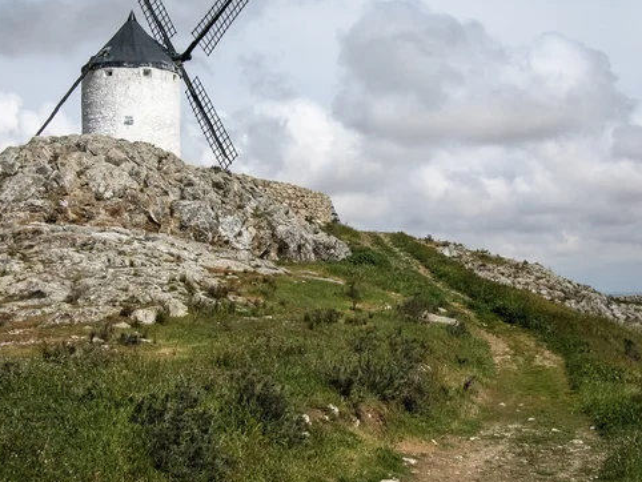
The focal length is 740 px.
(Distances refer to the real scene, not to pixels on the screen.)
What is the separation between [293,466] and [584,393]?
13459mm

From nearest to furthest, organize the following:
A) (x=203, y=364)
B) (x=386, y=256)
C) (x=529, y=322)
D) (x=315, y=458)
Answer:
(x=315, y=458)
(x=203, y=364)
(x=529, y=322)
(x=386, y=256)

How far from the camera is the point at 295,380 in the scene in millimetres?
18991

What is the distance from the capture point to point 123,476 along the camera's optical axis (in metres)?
12.2

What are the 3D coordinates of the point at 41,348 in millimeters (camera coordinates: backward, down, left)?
(-20909, 3012, 7842)

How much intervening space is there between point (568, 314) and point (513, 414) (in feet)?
57.6

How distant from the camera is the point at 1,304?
90.4ft

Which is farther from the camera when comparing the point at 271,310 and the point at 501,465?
the point at 271,310

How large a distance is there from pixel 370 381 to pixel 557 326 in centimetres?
1879

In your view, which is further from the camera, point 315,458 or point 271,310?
point 271,310

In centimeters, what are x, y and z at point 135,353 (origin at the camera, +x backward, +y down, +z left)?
(-2003, 303, 500)

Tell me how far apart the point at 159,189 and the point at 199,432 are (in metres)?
31.7

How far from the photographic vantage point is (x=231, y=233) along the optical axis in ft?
147

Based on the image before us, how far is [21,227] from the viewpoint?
36.8 m

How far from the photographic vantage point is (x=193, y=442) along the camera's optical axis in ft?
44.0

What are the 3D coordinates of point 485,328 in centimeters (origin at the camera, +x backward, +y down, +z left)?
(-3719, 435, -820)

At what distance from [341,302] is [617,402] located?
15.4 meters

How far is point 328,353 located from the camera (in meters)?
22.0

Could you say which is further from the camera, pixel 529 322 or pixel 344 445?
pixel 529 322

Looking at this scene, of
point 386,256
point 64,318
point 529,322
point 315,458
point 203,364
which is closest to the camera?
point 315,458

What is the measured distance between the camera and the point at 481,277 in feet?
167

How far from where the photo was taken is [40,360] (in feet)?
59.9

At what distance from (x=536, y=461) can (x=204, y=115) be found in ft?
146
